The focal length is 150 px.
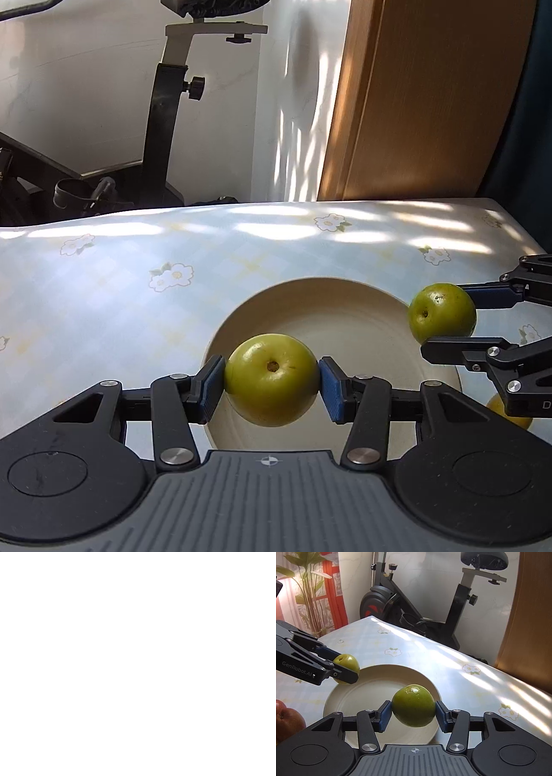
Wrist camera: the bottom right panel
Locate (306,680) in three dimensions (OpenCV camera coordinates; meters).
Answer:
(-0.107, 0.015, 0.119)

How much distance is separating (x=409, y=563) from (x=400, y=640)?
2.944 ft

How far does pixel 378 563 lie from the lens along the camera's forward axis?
0.803 m

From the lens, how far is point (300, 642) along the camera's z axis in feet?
0.560

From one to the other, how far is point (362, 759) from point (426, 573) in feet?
3.798

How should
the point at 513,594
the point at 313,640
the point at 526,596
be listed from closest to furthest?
the point at 313,640 < the point at 526,596 < the point at 513,594

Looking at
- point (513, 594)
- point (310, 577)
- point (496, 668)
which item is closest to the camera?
point (496, 668)

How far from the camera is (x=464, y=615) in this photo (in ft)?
3.149

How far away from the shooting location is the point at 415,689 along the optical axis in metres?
0.130

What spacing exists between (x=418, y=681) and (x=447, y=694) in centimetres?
6.2

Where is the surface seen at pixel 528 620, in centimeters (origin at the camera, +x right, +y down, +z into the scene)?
(26.3, -10.2, 25.6)

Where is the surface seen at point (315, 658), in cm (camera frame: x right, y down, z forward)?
(-11.0, -0.7, 14.0)

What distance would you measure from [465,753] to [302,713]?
30.9 centimetres

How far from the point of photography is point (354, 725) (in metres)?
0.084

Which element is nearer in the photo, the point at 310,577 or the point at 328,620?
the point at 310,577

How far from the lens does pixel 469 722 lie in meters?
0.080

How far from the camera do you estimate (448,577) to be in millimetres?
878

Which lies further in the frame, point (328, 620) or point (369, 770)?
point (328, 620)

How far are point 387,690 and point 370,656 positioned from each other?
0.138m

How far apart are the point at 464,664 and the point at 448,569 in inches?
32.10

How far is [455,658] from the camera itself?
1.224 feet

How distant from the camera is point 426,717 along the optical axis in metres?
0.124

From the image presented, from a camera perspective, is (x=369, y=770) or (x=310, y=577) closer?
(x=369, y=770)
